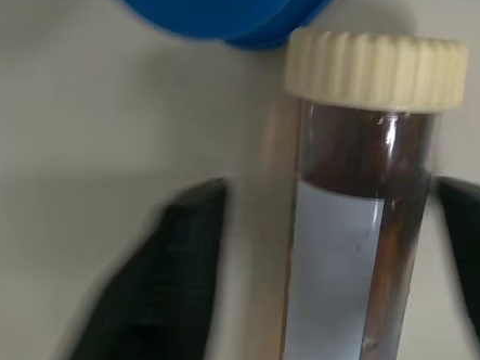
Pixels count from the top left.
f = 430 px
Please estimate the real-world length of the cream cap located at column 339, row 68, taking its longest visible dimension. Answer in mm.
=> Measured along its longest side, the cream cap located at column 339, row 68 is about 35 mm.
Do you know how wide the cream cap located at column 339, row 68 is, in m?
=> Width-wise, the cream cap located at column 339, row 68 comes in at 0.013 m.
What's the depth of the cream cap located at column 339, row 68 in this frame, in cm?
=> Measured from the camera, the cream cap located at column 339, row 68 is 7.7 cm away.
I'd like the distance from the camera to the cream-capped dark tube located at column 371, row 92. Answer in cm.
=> The cream-capped dark tube located at column 371, row 92 lies at roughly 7.7 cm from the camera.
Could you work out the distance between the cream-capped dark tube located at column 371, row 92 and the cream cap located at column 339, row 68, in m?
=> A string stretched from the cream-capped dark tube located at column 371, row 92 to the cream cap located at column 339, row 68 would measure 0.007 m.
